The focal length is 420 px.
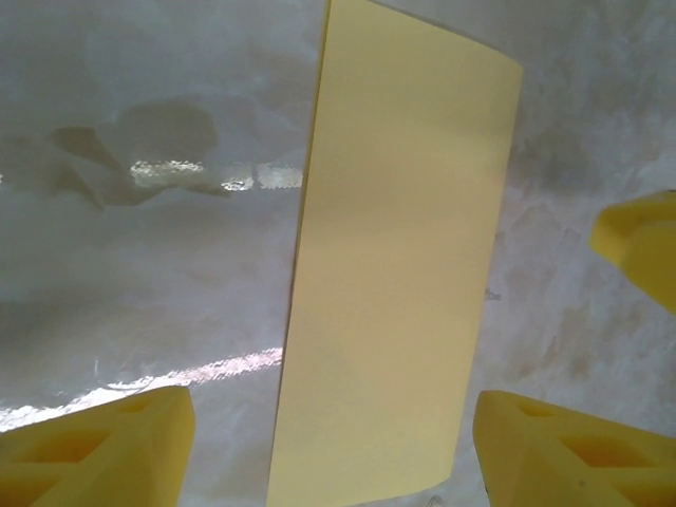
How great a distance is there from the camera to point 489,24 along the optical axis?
0.540 feet

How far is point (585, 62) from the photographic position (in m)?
0.203

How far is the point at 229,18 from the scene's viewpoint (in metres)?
0.114

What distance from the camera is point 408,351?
0.590 ft

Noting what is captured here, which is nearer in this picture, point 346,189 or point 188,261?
point 188,261

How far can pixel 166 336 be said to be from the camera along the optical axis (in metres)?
0.124

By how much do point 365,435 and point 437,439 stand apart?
48mm

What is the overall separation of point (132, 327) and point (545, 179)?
19.5 cm

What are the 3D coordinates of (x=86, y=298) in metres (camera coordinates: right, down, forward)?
(-0.066, 0.011, 0.111)

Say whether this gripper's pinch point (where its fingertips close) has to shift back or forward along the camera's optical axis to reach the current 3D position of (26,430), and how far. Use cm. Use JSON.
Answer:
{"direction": "back", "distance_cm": 2.4}

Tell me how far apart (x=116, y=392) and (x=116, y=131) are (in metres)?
0.074

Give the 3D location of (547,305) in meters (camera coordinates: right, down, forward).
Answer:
(0.121, 0.027, 0.231)

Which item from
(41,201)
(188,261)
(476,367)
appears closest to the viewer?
(41,201)

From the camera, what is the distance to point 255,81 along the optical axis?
0.122 meters

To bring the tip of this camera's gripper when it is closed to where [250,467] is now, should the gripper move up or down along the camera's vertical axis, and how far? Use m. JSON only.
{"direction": "down", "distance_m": 0.042}

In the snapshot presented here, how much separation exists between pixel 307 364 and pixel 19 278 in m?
0.093

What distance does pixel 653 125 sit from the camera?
25.1cm

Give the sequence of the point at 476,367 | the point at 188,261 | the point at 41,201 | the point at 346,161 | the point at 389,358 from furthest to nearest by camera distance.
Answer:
1. the point at 476,367
2. the point at 389,358
3. the point at 346,161
4. the point at 188,261
5. the point at 41,201

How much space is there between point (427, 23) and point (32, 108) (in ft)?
0.417

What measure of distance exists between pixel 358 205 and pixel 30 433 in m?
0.112

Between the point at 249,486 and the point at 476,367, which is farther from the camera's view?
the point at 476,367

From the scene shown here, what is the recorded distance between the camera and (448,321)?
190 mm

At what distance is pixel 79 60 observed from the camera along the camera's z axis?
0.325 feet

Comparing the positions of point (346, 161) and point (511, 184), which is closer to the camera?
point (346, 161)

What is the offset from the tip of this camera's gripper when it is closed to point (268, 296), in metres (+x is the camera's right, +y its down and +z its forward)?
(-0.022, -0.021, 0.046)

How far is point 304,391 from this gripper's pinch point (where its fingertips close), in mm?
65

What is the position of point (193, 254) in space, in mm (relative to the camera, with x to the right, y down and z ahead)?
(-41, -1, 123)
